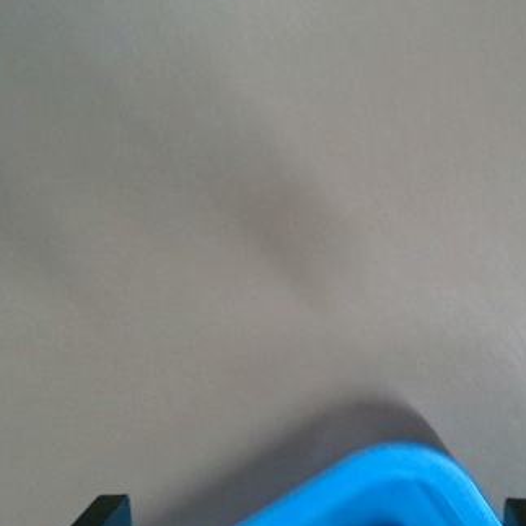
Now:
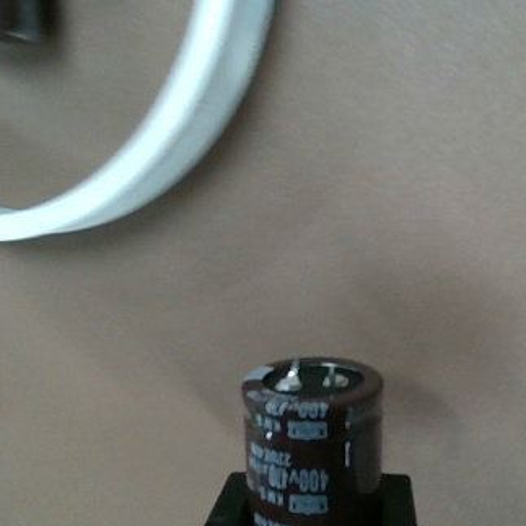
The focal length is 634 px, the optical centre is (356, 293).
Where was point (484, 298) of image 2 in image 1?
out of view
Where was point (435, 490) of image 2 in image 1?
out of view
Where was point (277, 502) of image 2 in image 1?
moved
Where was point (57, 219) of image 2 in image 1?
out of view
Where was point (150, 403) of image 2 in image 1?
out of view
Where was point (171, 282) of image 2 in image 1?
out of view
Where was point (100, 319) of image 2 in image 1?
out of view
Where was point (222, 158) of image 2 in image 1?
out of view
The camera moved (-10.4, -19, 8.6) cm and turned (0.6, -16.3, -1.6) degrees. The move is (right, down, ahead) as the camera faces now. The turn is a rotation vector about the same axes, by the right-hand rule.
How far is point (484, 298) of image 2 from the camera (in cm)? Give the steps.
Match in image 1: out of view, so can't triangulate
Estimated depth ~ 16.5 cm
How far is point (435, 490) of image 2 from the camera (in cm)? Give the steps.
Match in image 1: out of view, so can't triangulate
Estimated depth ~ 17.9 cm
